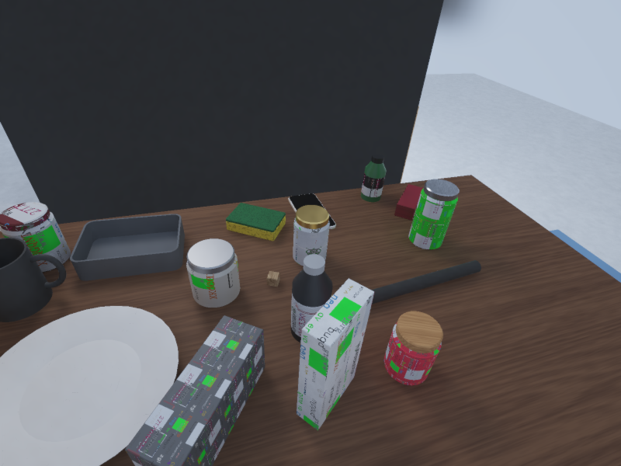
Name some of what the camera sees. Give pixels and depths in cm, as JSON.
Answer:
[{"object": "block", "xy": [408, 202], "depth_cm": 84.6}, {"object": "jar", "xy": [310, 232], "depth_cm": 63.6}, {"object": "bottle", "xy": [309, 293], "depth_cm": 48.8}, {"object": "plate", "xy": [83, 386], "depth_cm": 47.7}]

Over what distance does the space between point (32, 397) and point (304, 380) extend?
0.37 meters

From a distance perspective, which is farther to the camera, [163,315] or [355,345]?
[163,315]

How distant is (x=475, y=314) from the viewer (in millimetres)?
620

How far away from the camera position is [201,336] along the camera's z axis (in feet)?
1.82

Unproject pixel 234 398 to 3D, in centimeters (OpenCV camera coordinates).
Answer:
(-9.3, 20.1, 42.4)

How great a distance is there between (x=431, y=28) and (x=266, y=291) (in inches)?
40.06

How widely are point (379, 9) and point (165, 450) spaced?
1.18m

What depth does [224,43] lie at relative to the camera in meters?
0.97

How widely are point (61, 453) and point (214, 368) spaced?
201 mm

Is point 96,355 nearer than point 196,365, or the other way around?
point 196,365

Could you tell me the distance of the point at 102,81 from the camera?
935 mm

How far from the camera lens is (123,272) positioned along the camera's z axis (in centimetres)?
64.2

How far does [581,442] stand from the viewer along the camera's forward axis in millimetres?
458

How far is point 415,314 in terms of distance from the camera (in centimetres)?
49.2

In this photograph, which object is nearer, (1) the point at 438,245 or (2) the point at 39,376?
(2) the point at 39,376

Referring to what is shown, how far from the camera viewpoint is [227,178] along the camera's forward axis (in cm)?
121.4

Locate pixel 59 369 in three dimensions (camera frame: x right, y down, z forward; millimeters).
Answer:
(-356, 193, 494)
